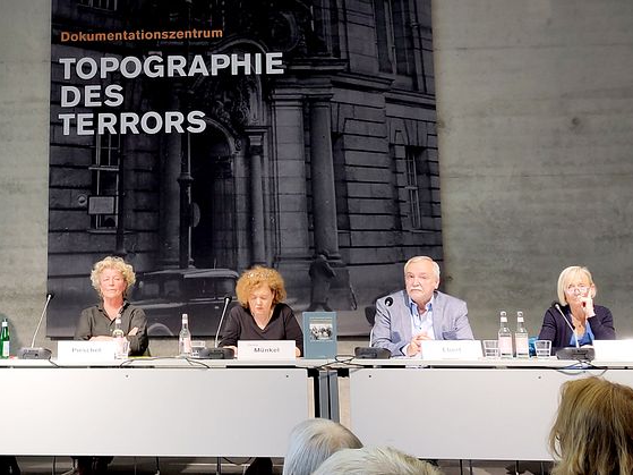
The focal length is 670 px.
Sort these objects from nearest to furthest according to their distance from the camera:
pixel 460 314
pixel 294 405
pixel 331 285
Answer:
pixel 294 405 → pixel 460 314 → pixel 331 285

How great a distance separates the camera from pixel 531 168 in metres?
4.33

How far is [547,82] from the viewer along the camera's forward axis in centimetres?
439

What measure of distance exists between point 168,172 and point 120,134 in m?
0.41

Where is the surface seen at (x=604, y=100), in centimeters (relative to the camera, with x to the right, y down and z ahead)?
(191, -91, 434)

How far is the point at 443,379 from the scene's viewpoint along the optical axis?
256 cm

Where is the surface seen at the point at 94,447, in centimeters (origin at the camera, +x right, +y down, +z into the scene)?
(-88, 83, 270)

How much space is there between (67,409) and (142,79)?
2484mm

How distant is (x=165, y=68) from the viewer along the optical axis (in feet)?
14.7

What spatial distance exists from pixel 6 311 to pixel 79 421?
207cm

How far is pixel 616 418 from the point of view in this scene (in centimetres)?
107

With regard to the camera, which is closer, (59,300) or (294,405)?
(294,405)

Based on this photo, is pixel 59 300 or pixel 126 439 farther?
pixel 59 300

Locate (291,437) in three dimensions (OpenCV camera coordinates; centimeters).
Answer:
(-5, 37, 124)

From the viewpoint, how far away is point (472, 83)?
4453 mm

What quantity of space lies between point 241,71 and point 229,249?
1.18m

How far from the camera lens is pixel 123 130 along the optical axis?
14.5ft

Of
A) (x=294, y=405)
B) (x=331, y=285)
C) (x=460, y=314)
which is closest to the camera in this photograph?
(x=294, y=405)

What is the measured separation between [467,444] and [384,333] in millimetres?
936

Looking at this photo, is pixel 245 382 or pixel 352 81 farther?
pixel 352 81

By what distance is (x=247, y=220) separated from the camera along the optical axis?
4302mm

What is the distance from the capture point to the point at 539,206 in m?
4.31

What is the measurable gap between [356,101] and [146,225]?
157 centimetres
